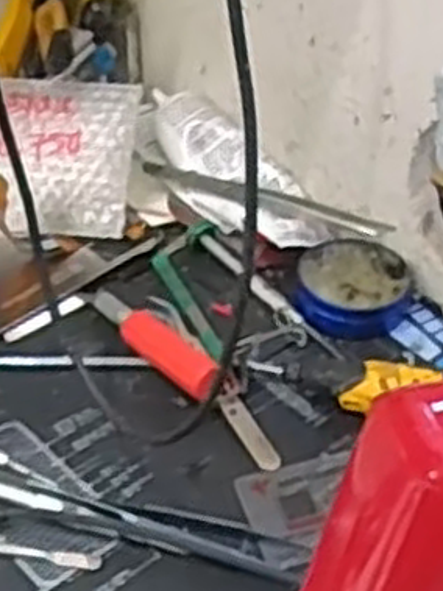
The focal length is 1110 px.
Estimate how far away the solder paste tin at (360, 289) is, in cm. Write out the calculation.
Edges: (292, 290), (413, 290)
True size parallel to the image plane ≈ 6.6 cm
Size in pixels = 413 - 292 = 121 px
Distance from the camera = focal length * true size / size in pixels = 1110 * 6.6 / 121 = 60.5 cm
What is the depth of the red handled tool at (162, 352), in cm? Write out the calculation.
Edges: (96, 292), (213, 384)
True size parallel to the image plane ≈ 7.5 cm
Size in pixels = sqrt((213 - 96)^2 + (384 - 292)^2) = 149 px
Distance from the camera = focal length * true size / size in pixels = 1110 * 7.5 / 149 = 55.9 cm
